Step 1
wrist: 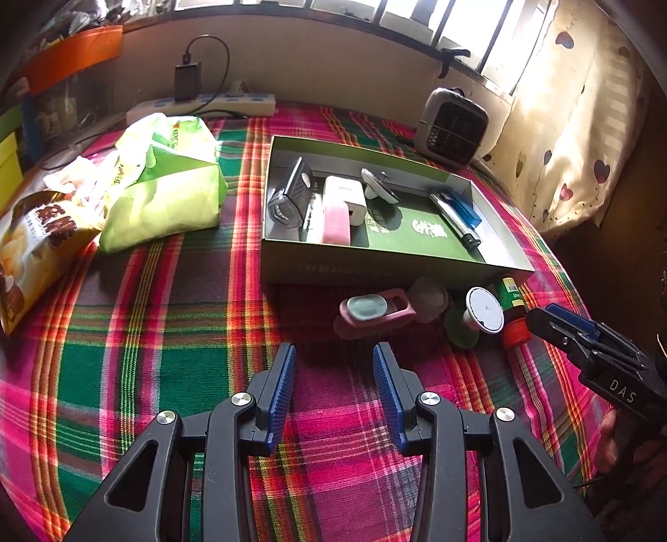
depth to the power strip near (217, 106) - 0.297 m
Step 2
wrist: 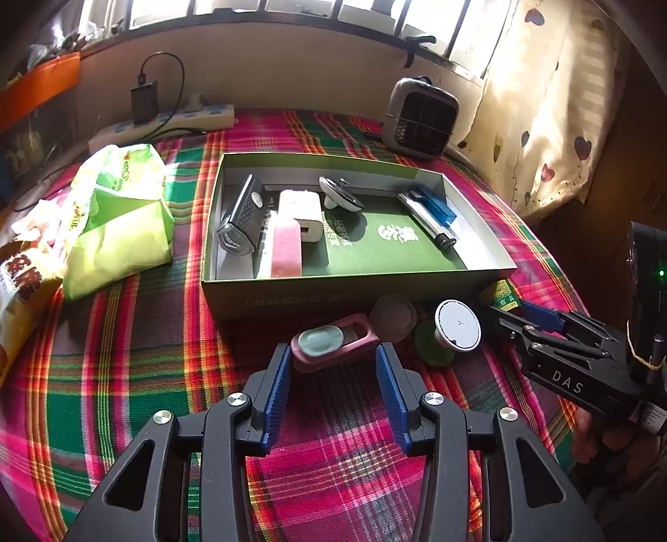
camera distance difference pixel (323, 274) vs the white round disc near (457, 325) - 0.040 m
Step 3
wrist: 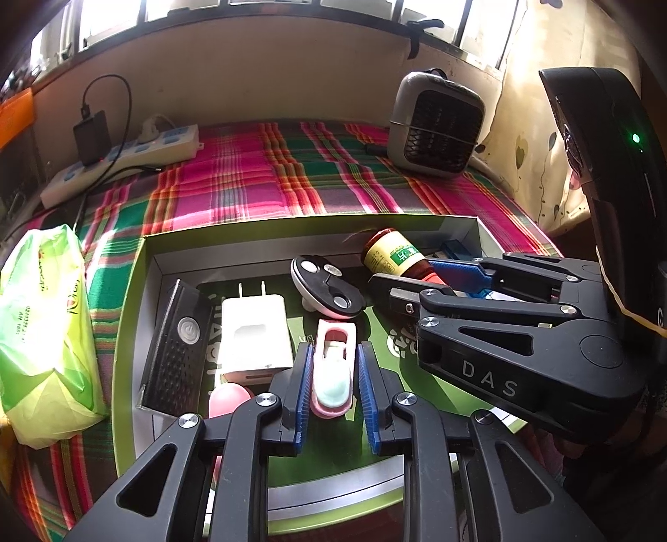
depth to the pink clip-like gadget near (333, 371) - 0.104 m
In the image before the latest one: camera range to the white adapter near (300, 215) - 0.177 m
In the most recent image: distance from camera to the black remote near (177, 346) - 0.097 m
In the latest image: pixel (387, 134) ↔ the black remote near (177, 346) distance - 0.436 m
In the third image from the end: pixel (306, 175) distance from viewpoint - 0.194 m
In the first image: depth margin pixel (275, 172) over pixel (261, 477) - 0.135 m
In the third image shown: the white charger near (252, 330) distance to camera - 0.112 m
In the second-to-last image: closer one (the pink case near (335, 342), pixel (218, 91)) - the pink case near (335, 342)
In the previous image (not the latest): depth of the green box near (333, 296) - 0.143 m
